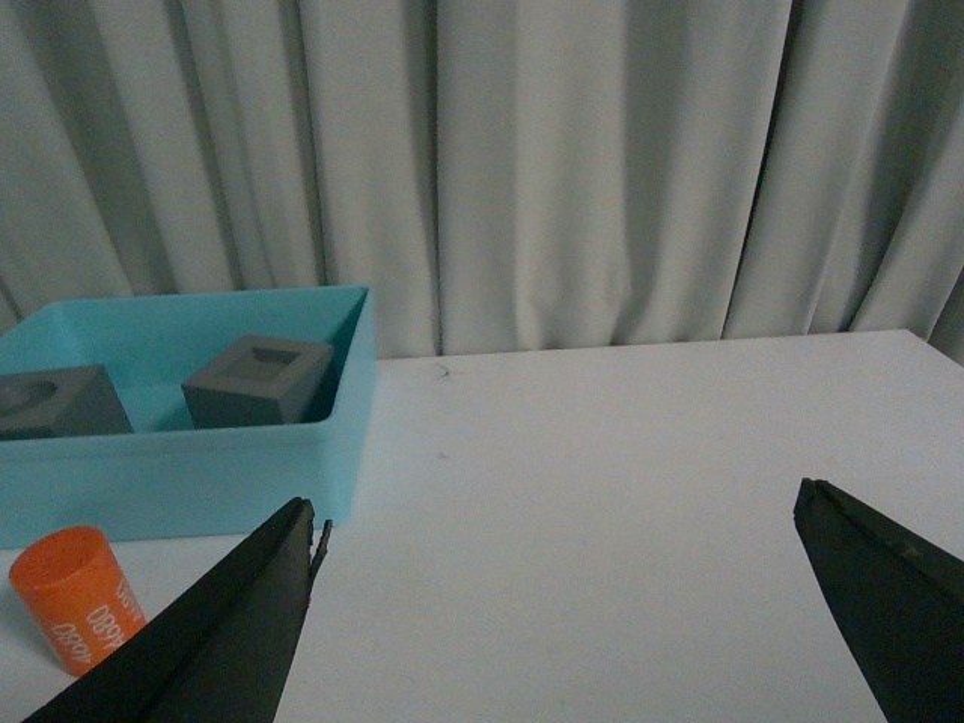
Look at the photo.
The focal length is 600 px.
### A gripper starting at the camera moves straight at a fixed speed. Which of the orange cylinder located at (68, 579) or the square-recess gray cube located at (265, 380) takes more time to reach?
the square-recess gray cube

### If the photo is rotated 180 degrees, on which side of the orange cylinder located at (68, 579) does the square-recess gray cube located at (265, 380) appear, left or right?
left

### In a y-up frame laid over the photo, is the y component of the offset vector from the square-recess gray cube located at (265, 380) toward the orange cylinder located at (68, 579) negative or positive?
negative

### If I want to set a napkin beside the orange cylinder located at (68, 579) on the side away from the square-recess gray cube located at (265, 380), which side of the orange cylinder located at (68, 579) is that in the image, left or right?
left

